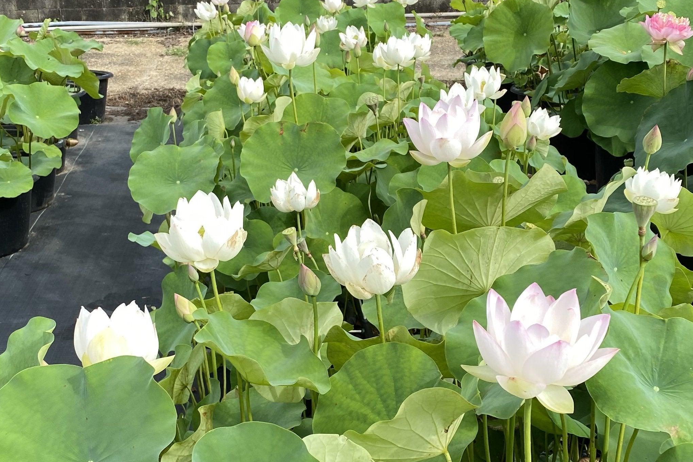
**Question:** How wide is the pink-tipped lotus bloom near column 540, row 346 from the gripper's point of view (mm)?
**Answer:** 203 millimeters

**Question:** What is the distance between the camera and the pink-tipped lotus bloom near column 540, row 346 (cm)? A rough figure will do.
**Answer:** 182 centimeters

